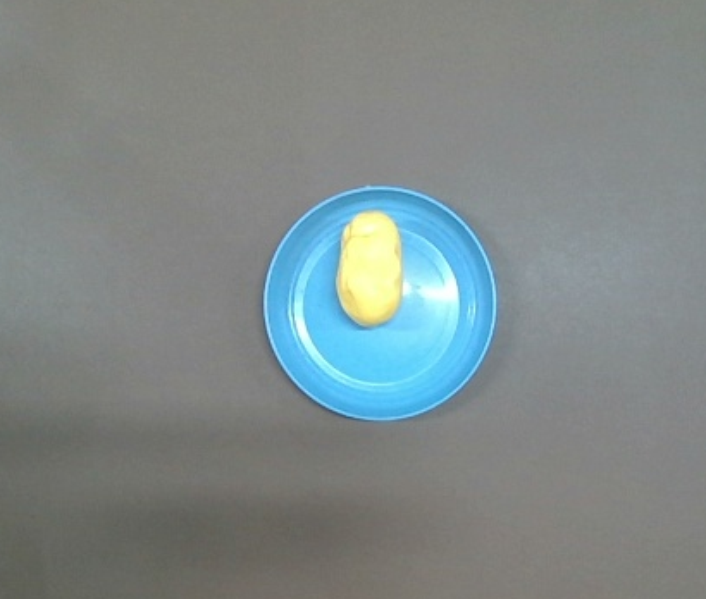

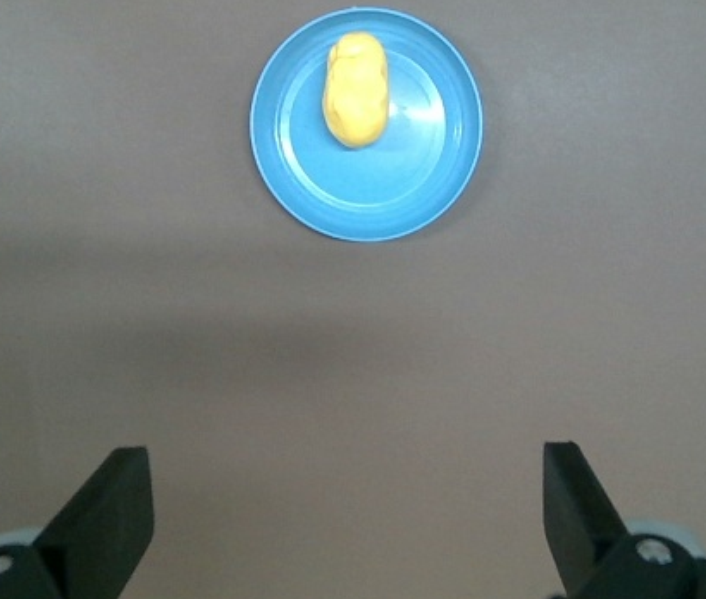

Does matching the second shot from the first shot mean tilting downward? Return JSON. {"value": "yes"}
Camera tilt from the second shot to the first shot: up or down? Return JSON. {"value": "up"}
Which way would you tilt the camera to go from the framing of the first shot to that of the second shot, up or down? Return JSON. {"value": "down"}
